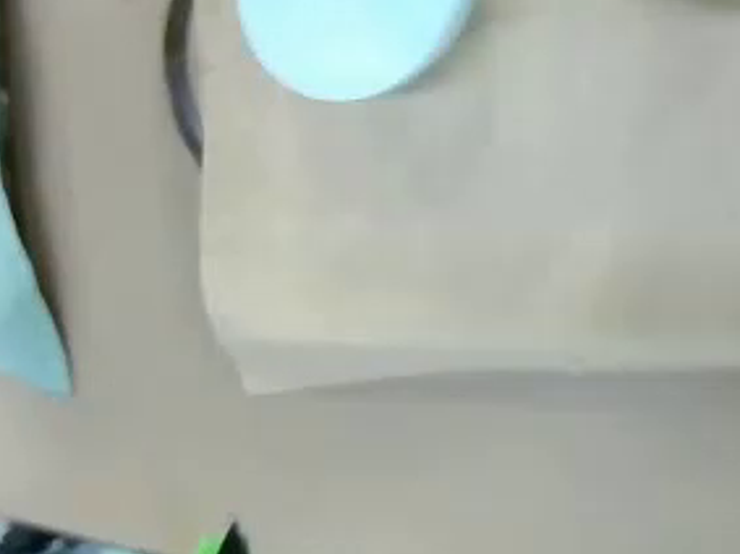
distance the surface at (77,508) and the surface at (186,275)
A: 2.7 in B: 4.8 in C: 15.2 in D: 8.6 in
D: 8.6 in
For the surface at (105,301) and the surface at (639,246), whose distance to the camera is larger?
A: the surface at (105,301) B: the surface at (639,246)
A: the surface at (105,301)
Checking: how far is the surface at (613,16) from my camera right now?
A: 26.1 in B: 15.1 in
B: 15.1 in
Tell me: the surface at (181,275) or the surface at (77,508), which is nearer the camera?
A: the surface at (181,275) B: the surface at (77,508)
A: the surface at (181,275)
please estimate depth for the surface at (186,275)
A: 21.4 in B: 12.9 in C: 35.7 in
A: 21.4 in
